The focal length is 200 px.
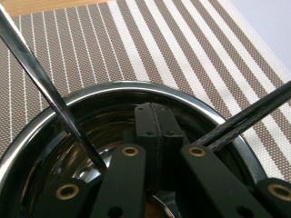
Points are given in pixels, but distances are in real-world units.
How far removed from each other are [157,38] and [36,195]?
0.181 metres

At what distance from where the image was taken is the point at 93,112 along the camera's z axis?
0.399 ft

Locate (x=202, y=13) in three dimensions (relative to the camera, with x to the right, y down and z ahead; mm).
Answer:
(68, -115, 240)

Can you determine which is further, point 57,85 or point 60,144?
point 57,85

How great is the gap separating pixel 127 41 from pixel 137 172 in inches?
6.90

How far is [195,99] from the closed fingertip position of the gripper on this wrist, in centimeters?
3.1

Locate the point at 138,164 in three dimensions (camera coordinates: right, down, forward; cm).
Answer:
(-0.2, 1.8, 6.5)

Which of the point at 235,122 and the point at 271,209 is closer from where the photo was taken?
the point at 271,209

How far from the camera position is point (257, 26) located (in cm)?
23.6

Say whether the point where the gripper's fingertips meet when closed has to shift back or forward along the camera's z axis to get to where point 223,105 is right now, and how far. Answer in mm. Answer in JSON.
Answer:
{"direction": "forward", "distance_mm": 68}

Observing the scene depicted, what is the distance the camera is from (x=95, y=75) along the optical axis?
0.610 feet

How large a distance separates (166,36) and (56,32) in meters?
0.120

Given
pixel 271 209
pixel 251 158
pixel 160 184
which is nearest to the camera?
pixel 271 209

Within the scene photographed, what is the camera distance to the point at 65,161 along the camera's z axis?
0.107 metres

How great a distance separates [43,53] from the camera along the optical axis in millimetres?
193

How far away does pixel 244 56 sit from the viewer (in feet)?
0.694

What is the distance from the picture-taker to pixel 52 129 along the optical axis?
109 millimetres

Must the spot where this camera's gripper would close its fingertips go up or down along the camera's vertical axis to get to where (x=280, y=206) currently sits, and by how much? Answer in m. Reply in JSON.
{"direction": "down", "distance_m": 0.017}

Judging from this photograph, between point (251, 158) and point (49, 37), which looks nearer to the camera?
point (251, 158)

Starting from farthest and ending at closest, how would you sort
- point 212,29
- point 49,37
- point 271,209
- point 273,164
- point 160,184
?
point 212,29
point 49,37
point 273,164
point 160,184
point 271,209

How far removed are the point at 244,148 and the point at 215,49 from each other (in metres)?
0.146

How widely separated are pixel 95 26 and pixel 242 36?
0.165m

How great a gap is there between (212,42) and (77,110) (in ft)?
0.556

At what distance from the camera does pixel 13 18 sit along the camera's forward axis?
21.3 cm

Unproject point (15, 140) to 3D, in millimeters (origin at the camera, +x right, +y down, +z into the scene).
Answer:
(-69, 17, 99)

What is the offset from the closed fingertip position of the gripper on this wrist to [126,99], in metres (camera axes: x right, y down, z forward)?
(-0.015, -0.014, 0.010)

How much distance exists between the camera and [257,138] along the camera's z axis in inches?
6.66
